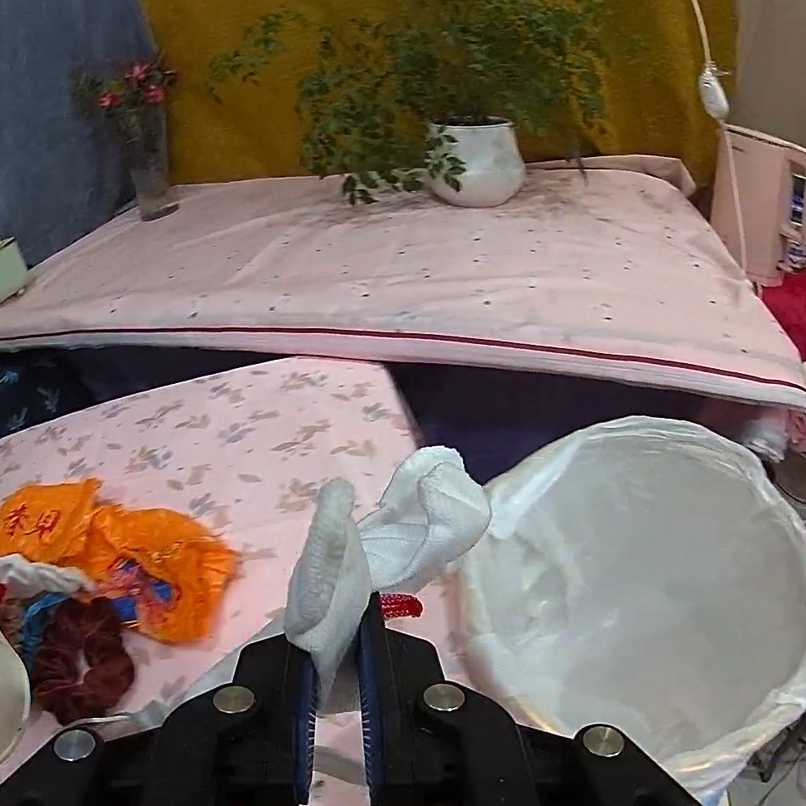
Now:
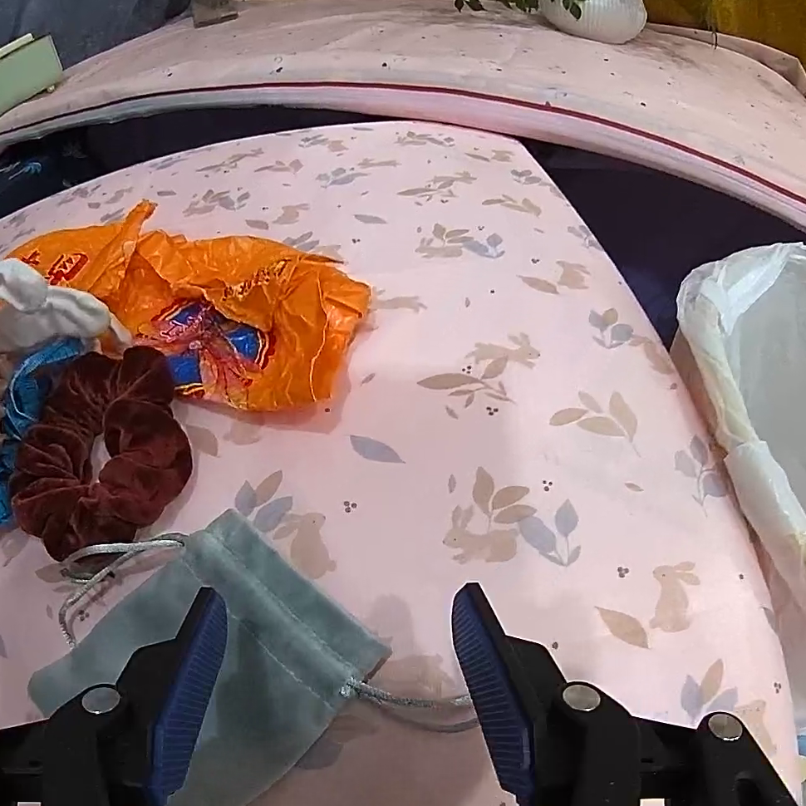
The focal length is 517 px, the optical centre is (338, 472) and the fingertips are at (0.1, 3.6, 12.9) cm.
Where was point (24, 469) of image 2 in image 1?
[38, 674]
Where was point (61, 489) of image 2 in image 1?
[61, 686]
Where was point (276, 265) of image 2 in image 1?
[174, 545]
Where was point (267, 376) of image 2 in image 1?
[176, 615]
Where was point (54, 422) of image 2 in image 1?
[53, 644]
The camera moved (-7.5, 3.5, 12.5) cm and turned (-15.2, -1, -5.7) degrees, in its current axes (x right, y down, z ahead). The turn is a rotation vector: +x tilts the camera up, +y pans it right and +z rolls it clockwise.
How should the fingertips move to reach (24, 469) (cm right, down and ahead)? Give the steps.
Match in image 1: (38, 674)
Lens distortion: too large to triangulate
Estimated depth ≈ 16.8 cm
Right of the camera ≈ -11.8 cm
Down from the camera ≈ -0.1 cm
Offset = (right, down, depth) − fingertips = (-11.8, -0.1, 16.8) − (0.1, 3.6, 12.9) = (-11.9, -3.7, 3.9) cm
Between the fingers? no
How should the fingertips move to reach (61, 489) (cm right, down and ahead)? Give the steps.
Match in image 1: (61, 686)
Lens distortion: too large to triangulate
Estimated depth ≈ 16.2 cm
Right of the camera ≈ -9.7 cm
Down from the camera ≈ 0.6 cm
Offset = (right, down, depth) − fingertips = (-9.7, 0.6, 16.2) − (0.1, 3.6, 12.9) = (-9.8, -3.0, 3.3) cm
Between the fingers? no
